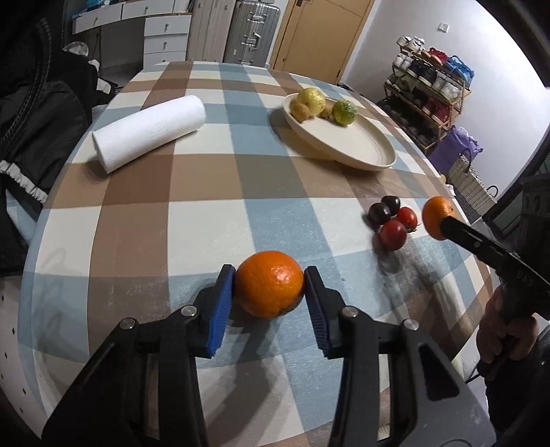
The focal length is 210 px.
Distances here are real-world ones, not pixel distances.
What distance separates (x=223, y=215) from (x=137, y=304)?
97 mm

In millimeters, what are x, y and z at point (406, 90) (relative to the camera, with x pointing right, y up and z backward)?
(1136, 1042, -1236)

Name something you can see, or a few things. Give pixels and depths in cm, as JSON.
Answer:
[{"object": "small orange", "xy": [268, 287], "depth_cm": 10.2}, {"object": "white paper roll", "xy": [151, 132], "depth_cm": 17.1}]

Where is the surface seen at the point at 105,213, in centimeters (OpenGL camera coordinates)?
(-14.0, 0.2, -14.0)

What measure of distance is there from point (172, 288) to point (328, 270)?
0.120 metres

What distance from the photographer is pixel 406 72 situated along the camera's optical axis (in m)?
1.113

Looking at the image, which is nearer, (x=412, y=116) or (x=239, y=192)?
(x=239, y=192)

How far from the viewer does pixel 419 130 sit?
1.247 m

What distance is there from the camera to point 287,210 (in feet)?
0.627

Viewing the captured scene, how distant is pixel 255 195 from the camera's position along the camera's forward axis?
192mm

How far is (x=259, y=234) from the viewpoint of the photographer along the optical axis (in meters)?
0.169

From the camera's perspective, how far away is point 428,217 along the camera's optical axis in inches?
6.00

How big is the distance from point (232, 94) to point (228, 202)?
0.795ft

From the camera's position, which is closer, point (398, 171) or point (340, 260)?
point (340, 260)

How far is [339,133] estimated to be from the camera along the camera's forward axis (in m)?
0.313

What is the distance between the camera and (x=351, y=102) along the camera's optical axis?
0.311m

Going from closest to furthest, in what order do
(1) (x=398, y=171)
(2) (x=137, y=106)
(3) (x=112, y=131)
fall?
(3) (x=112, y=131)
(2) (x=137, y=106)
(1) (x=398, y=171)

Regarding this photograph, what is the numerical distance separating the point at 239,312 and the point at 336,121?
13.47 inches
